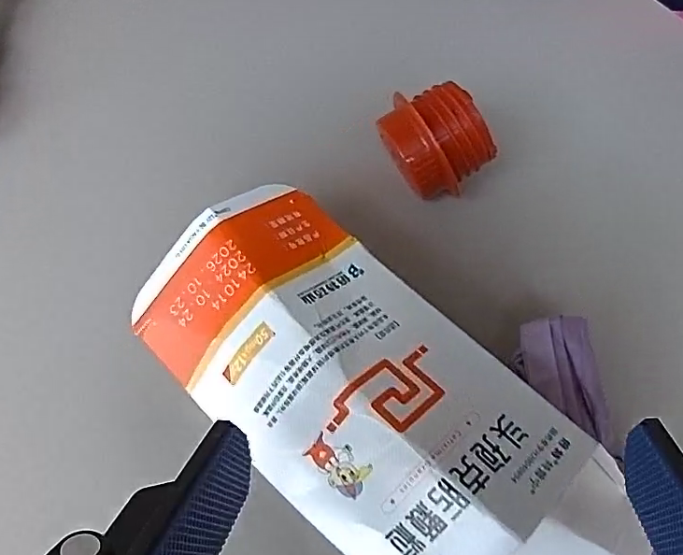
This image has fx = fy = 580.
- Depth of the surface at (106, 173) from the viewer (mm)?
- That's 210 mm.
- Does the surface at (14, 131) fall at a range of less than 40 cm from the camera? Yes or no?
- Yes.
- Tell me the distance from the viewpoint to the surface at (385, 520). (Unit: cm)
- Around 12.7 cm.
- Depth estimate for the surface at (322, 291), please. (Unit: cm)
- The surface at (322, 291) sits about 15.1 cm away.
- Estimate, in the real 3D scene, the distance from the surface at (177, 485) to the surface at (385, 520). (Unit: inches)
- It comes to 2.2 in.
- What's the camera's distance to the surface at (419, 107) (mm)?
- Close to 195 mm.
